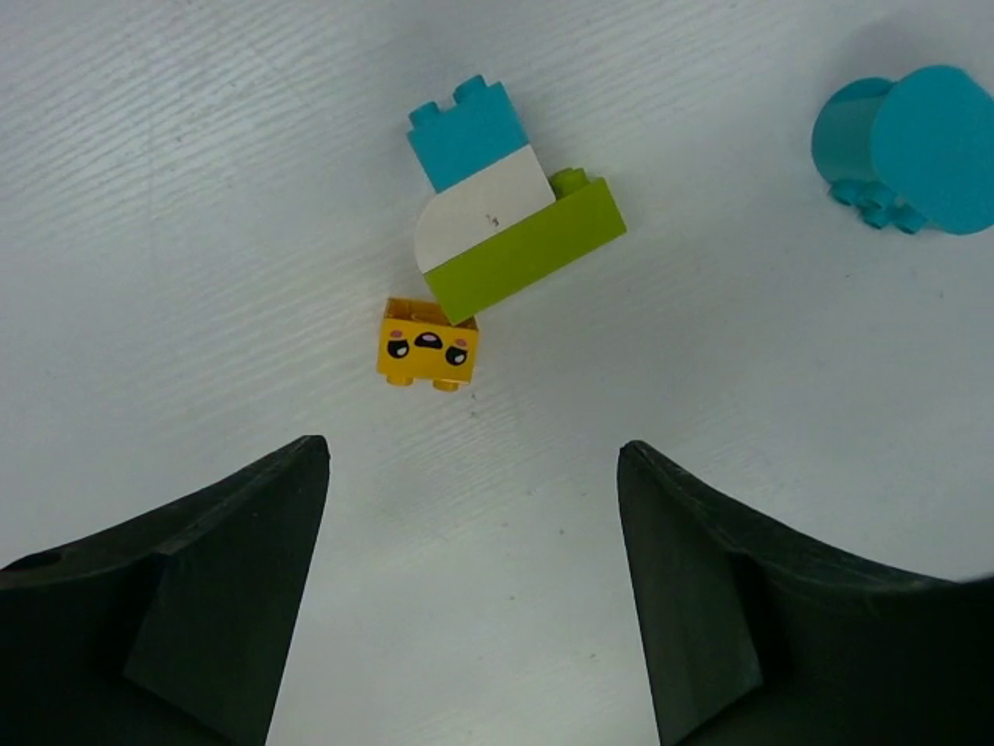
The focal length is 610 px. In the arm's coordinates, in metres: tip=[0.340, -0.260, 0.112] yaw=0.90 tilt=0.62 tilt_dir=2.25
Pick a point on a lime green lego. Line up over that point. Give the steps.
Lime green lego: at (581, 221)
Going straight down, the gripper lands at: (448, 386)
Error right in the image ≈ 0.042 m
Error up in the image ≈ 0.054 m
Image right, in the arm's axes = (cos(yaw), sin(yaw)) = (cos(0.90), sin(0.90)) = (0.622, 0.783)
Image up, in the arm's axes = (-sin(yaw), cos(yaw)) = (-0.783, 0.622)
Move = error right · image right + error up · image up = 0.042 · (0.622, 0.783) + 0.054 · (-0.783, 0.622) = (-0.016, 0.066) m
Target = tip + move = (0.340, -0.260) + (-0.016, 0.066) = (0.324, -0.194) m
Length of the move = √((-0.016)² + 0.066²) = 0.068 m
Already lined up (within 0.02 m)? 0.068 ≥ 0.02, so no
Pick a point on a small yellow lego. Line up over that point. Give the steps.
Small yellow lego: at (423, 345)
Going straight down, the gripper lands at: (448, 386)
Error right in the image ≈ -0.008 m
Error up in the image ≈ 0.014 m
Image right, in the arm's axes = (cos(yaw), sin(yaw)) = (cos(0.90), sin(0.90)) = (0.622, 0.783)
Image up, in the arm's axes = (-sin(yaw), cos(yaw)) = (-0.783, 0.622)
Move = error right · image right + error up · image up = -0.008 · (0.622, 0.783) + 0.014 · (-0.783, 0.622) = (-0.016, 0.002) m
Target = tip + move = (0.340, -0.260) + (-0.016, 0.002) = (0.324, -0.258) m
Length of the move = √((-0.016)² + 0.002²) = 0.016 m
Already lined up (within 0.02 m)? 0.016 < 0.02, so yes
